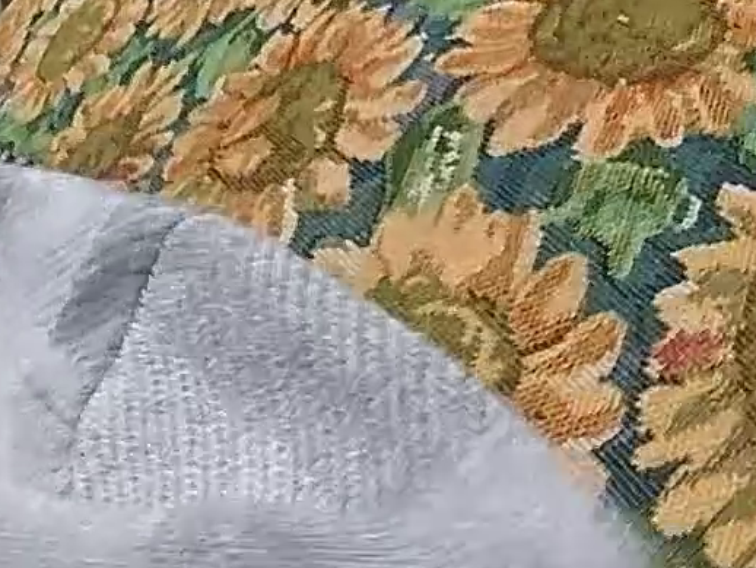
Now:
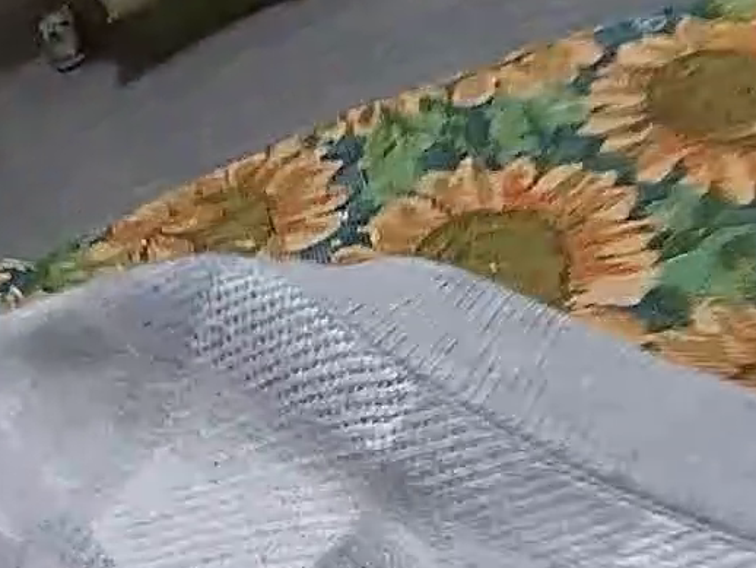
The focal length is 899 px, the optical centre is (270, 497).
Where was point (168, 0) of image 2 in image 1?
out of view
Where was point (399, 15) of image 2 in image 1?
hidden
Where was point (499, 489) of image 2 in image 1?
out of view
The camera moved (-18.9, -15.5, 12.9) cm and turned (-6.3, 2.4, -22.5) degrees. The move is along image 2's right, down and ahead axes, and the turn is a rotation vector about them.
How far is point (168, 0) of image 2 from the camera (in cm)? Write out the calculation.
Match in image 1: out of view, so can't triangulate
Depth ≈ 156.8 cm
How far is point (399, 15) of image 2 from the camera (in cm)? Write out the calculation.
Match in image 1: hidden, so can't triangulate
Depth ≈ 144.6 cm
